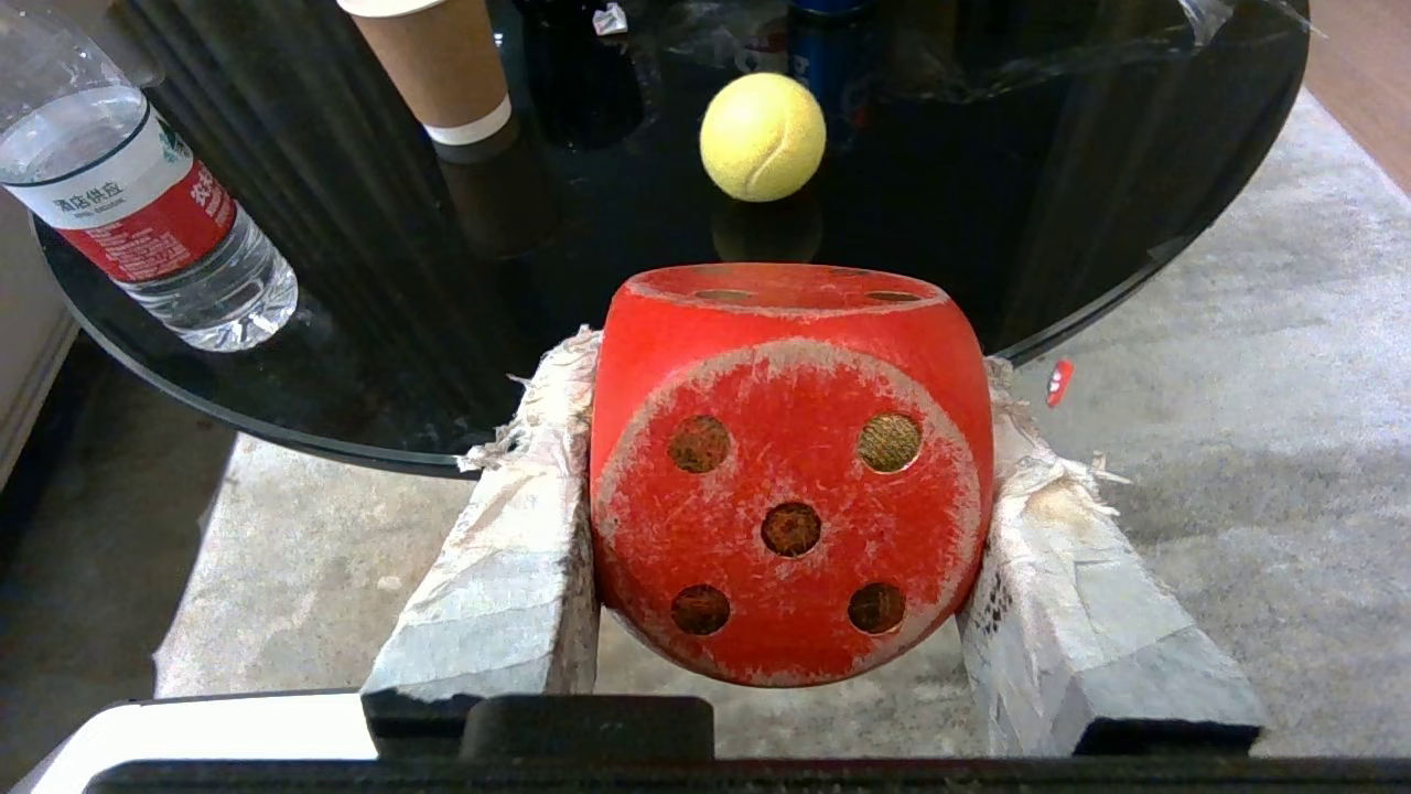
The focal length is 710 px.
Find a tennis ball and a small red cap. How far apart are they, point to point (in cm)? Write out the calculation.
Tennis ball: pixel (762, 136), depth ≈ 34.6 cm
Small red cap: pixel (1057, 382), depth ≈ 79.1 cm
Difference across the image ≈ 38.1 cm
Depth difference = 79.1 - 34.6 = 44.5 cm
Distance = √(difference across the image² + depth difference²) = √(38.1² + 44.5²) = 58.6 cm
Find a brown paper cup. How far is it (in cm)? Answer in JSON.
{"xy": [440, 67], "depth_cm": 41.0}
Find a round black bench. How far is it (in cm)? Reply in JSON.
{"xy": [332, 436], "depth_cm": 34.0}
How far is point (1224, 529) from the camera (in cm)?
69.6
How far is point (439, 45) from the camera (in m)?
0.40
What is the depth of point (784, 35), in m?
0.49
